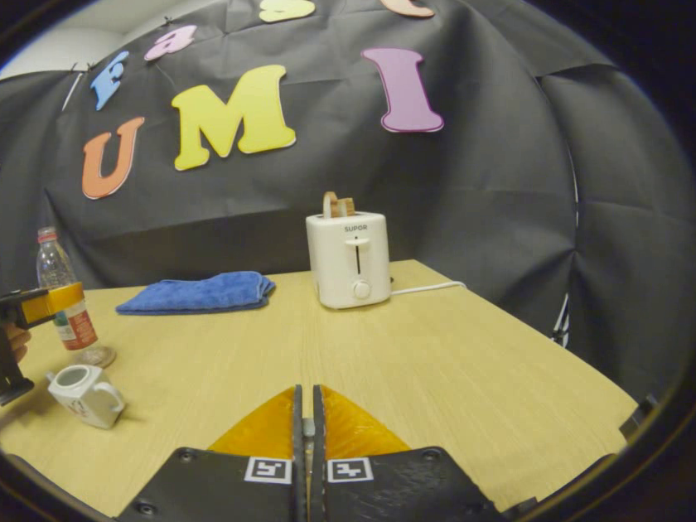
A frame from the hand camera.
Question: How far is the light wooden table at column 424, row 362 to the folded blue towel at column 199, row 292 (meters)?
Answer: ~0.483 m

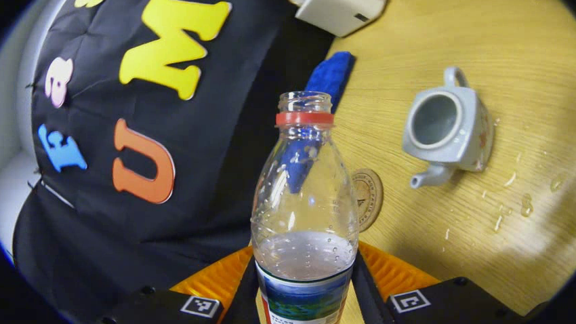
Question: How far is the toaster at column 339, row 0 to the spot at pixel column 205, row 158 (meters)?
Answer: ~0.582 m

